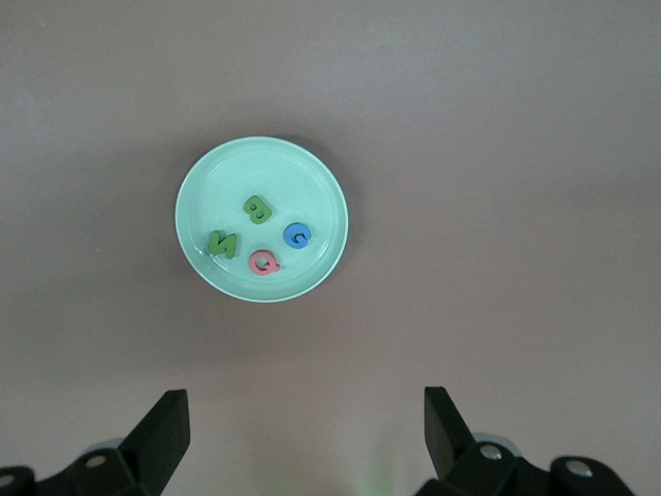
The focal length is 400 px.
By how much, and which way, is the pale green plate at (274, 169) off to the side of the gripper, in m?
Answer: left by 0.05
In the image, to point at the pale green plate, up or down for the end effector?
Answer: up
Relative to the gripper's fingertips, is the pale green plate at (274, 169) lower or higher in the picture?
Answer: higher
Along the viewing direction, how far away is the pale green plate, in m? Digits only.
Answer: 0.46
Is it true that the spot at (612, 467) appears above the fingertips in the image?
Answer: no
